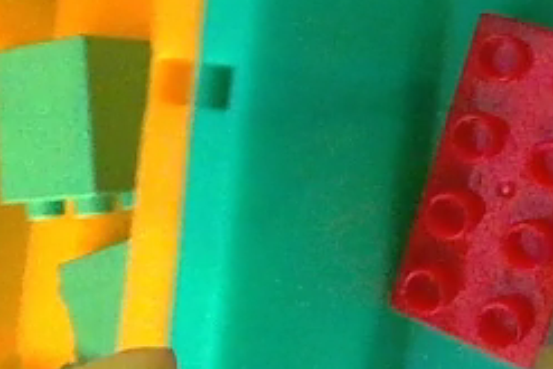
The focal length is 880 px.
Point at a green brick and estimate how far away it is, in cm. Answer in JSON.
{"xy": [66, 92], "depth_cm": 21.0}
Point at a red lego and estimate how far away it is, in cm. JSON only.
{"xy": [540, 101], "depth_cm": 16.8}
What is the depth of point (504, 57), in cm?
17.0
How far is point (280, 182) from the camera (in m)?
0.14
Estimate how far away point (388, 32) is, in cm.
16.9
